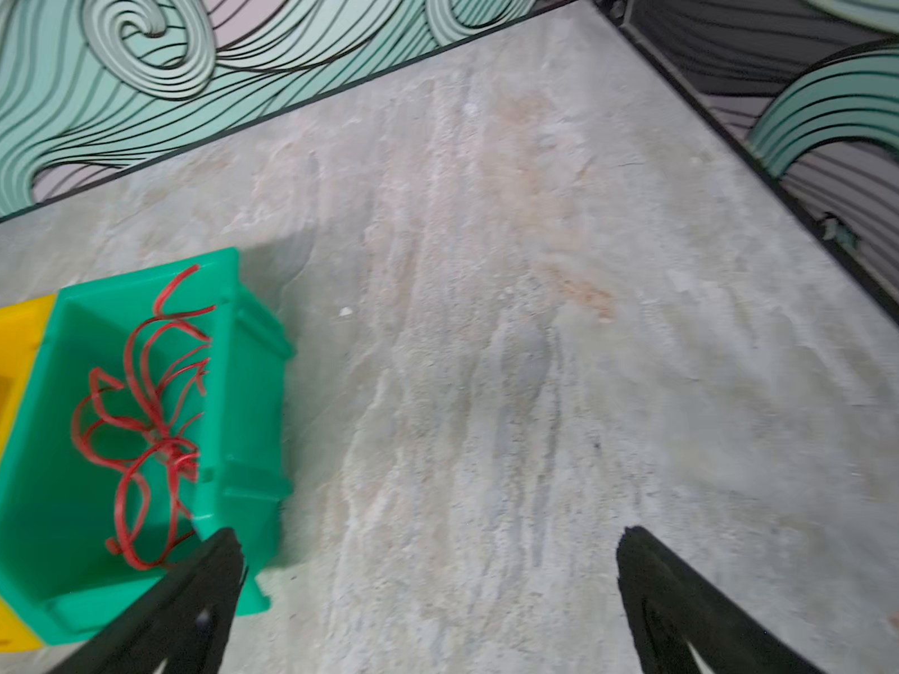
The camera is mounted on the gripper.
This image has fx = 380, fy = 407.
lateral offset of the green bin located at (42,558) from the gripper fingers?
Left 7.4 inches
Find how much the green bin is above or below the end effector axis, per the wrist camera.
Down 3.5 inches
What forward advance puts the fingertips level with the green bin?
2.4 inches
